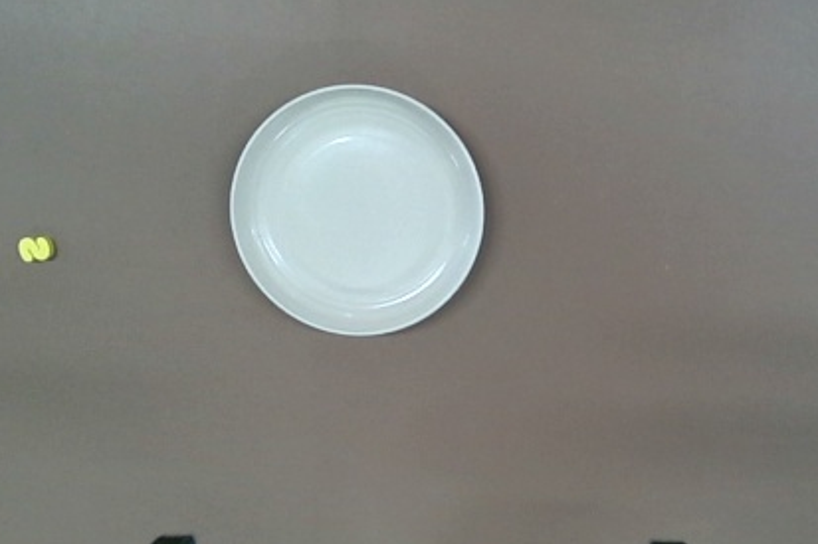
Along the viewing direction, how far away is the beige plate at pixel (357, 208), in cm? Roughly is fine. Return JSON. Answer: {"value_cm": 62}
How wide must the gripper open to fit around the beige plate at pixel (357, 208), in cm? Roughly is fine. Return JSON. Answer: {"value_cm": 20}
